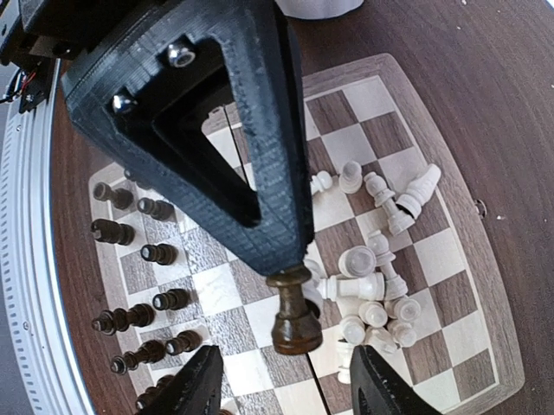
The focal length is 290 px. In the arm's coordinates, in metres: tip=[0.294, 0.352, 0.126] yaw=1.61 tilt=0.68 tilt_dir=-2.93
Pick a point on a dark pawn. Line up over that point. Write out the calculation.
Dark pawn: pixel (119, 198)
Where the gripper would land: (308, 320)
Offset right in the picture: about -0.140 m
Offset up in the picture: about 0.090 m
Picture right, in the arm's axes = (cos(yaw), sin(yaw)) = (cos(1.61), sin(1.61)) = (-0.039, 0.999)
Picture up, in the arm's axes = (-sin(yaw), cos(yaw)) = (-0.999, -0.039)
Move = offset right * picture right + offset up * picture up = -0.140 * (-0.039, 0.999) + 0.090 * (-0.999, -0.039) = (-0.084, -0.143) m
New position = tip + move = (0.294, 0.352) + (-0.084, -0.143) = (0.210, 0.209) m
Length of the move = sqrt((-0.084)^2 + (-0.143)^2) = 0.166 m
Lined up before moving (within 0.02 m)? 0.166 >= 0.02, so no
